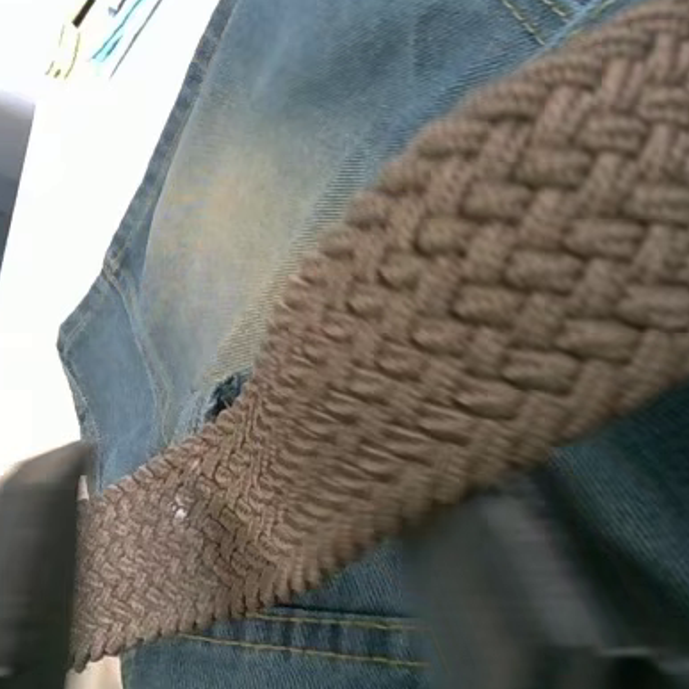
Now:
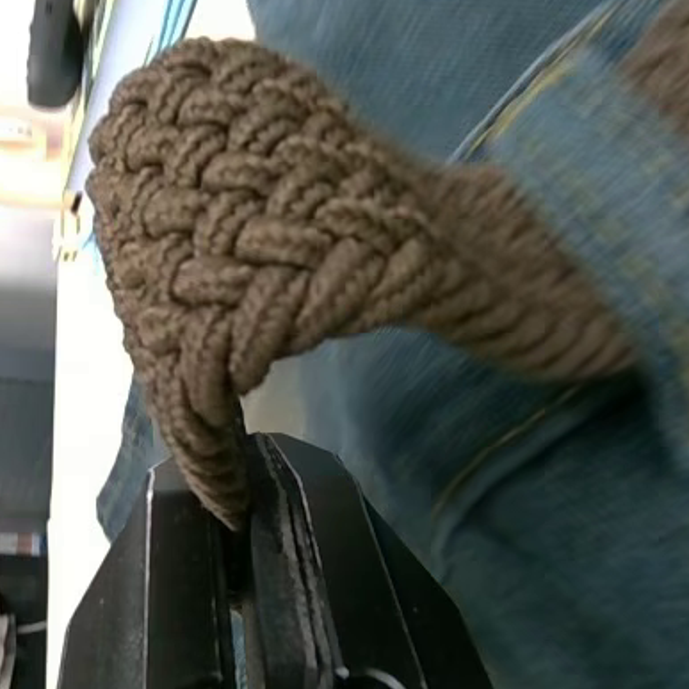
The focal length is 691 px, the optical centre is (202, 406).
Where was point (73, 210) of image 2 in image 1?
[76, 23]
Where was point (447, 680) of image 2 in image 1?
on the gripper
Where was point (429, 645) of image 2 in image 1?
on the gripper
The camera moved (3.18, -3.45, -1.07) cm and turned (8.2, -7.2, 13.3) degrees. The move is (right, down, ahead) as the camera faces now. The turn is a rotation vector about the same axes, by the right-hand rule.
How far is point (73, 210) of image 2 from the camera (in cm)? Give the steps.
Match in image 1: (76, 23)
Lens distortion: small
Without the rotation = (76, 23) rotated by (-8.2, 7.2, -13.3) degrees = (102, 175)
Shift in y = 175 - 210 = -35 px
Pixels from centre = 175 - 406 = -231 px
Depth = (focal length * move down - pixels from centre * move ahead) / shift = (691 * (-3.45) - (-231) * (-1.07)) / (-35) = (-2383.95 - 247.17) / (-35) = -2631.12 / (-35) = 75.2 cm
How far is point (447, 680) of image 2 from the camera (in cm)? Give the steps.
Match in image 1: it moves with the camera, so can't triangulate
Estimated depth: about 5.8 cm
